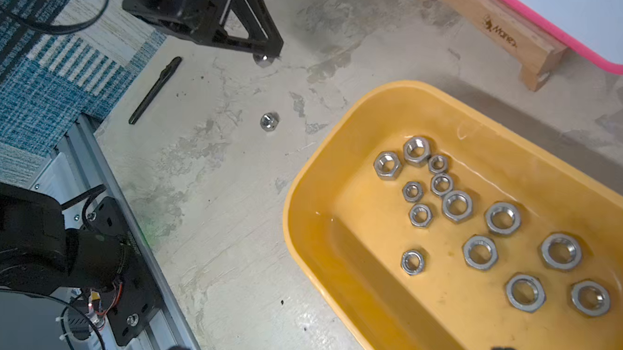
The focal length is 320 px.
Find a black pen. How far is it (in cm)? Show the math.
Location: (170, 68)
Endpoints: (128, 122), (179, 57)
Apparent size = √((179 - 128)² + (122 - 57)²) = 83 px
Real size ≈ 13.0 cm
Distance from the camera = focal length × real size / apparent size = 320 × 13.0 / 83 = 50.1 cm
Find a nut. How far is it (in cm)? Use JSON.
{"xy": [388, 158], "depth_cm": 30.7}
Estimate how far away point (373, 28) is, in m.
0.371
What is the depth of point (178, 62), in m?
0.509
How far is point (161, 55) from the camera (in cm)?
53.8
